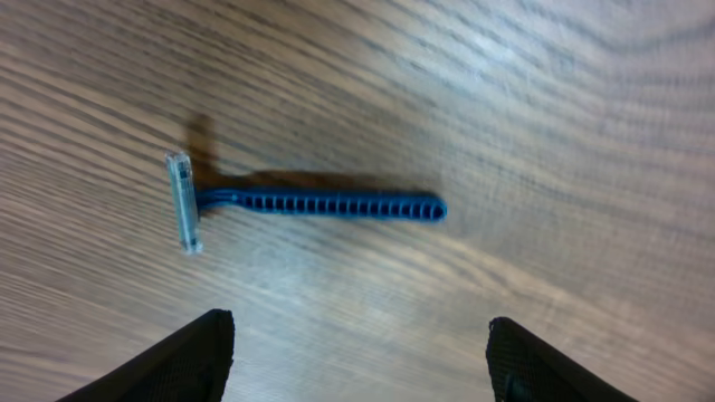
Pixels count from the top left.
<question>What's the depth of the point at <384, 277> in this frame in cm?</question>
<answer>18.0</answer>
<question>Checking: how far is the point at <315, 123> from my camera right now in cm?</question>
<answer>15.0</answer>
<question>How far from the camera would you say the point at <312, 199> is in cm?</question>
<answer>15.8</answer>
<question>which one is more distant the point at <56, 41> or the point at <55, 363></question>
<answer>point at <55, 363></answer>
